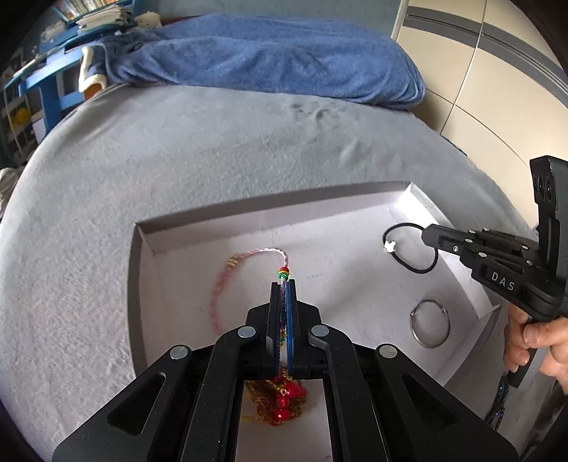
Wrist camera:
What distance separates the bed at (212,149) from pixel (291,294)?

24 cm

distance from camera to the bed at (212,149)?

27 cm

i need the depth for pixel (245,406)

10 cm

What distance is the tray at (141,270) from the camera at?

12 cm

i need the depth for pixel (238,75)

56 cm

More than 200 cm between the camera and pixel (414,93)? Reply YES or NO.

NO

